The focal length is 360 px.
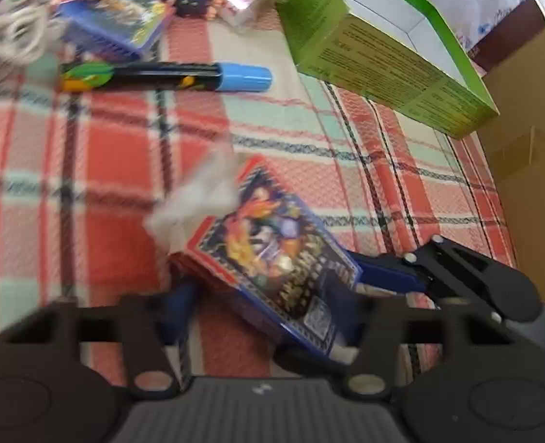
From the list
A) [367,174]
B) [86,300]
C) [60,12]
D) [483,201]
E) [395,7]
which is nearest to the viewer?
[86,300]

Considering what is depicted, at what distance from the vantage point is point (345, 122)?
0.272 meters

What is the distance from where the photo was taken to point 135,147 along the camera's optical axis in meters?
0.168

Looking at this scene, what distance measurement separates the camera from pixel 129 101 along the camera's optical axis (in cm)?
17.6

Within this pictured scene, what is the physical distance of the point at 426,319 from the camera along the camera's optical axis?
0.089 meters

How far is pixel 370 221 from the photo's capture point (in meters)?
0.240

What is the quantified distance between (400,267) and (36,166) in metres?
0.190

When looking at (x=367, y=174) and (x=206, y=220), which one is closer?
(x=206, y=220)

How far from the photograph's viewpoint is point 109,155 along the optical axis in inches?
6.23

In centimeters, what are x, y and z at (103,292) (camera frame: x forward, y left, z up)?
(13.4, 6.8, -3.0)

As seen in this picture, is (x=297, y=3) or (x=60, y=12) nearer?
(x=60, y=12)

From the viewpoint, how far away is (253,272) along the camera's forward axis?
0.136m

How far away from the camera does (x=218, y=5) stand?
23.1cm

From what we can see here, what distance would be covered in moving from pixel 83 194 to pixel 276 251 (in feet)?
0.289

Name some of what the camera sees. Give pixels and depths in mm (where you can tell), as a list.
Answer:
- green open box [380, 25]
- torn clear wrapper [199, 196]
- green-lidded white box [339, 34]: 235 mm
- blue cap [246, 78]: 214 mm

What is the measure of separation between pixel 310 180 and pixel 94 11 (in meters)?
0.168

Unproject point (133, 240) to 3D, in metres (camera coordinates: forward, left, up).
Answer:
(0.150, 0.061, -0.009)
